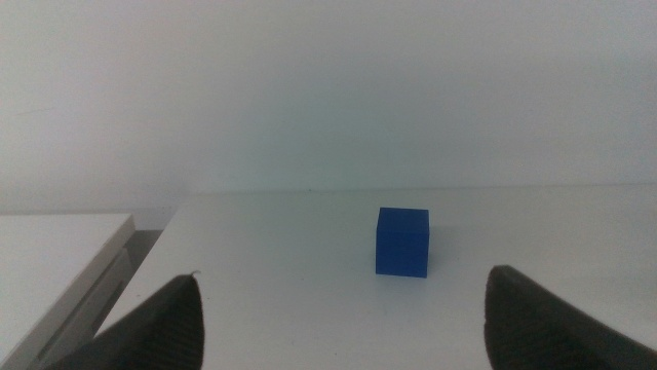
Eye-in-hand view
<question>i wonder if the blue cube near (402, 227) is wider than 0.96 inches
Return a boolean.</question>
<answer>true</answer>
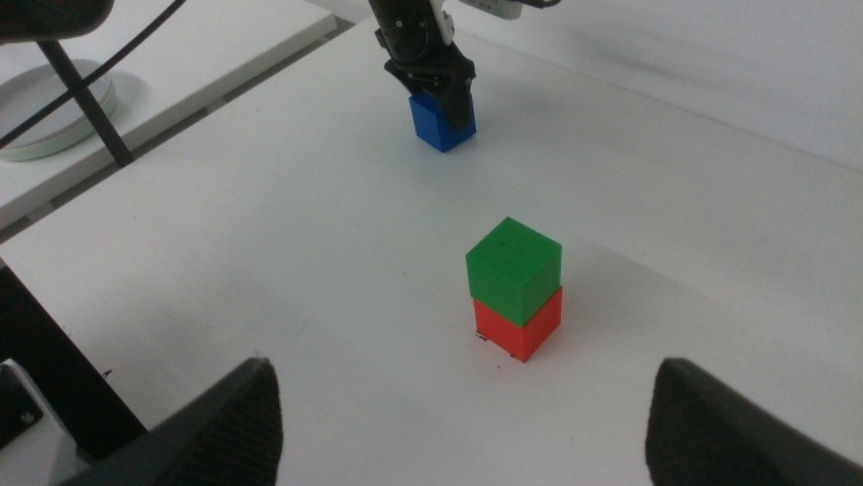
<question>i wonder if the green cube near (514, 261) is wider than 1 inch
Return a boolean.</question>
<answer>true</answer>
